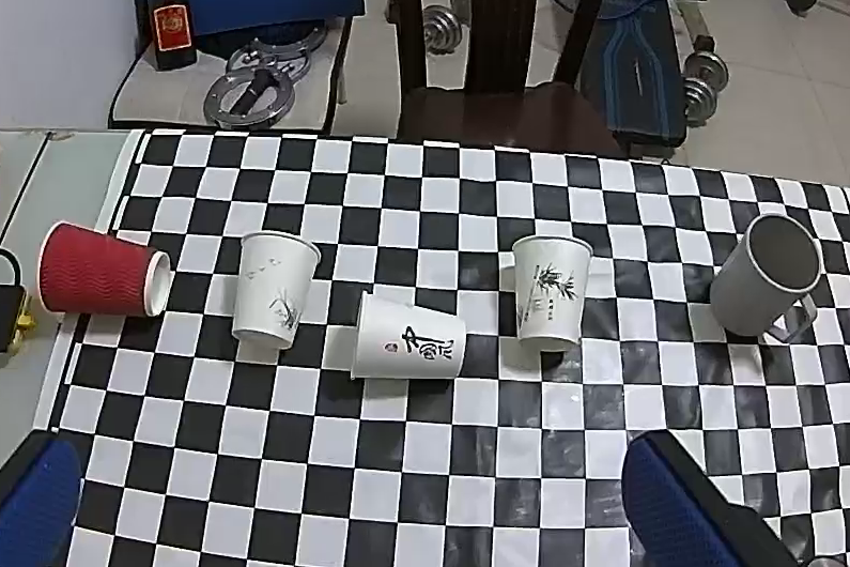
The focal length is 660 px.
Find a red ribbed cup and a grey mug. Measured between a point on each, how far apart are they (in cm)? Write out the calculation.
Red ribbed cup: at (90, 272), depth ~ 55.3 cm
Grey mug: at (785, 247), depth ~ 52.0 cm
Difference across the image ~ 64.1 cm
Depth difference = 55.3 - 52.0 = 3.3 cm
Distance = sqrt(difference across the image**2 + depth difference**2) = sqrt(64.1**2 + 3.3**2) = 64.2 cm
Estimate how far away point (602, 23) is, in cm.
166.3
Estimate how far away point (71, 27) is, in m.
1.000
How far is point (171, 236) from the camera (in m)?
0.650
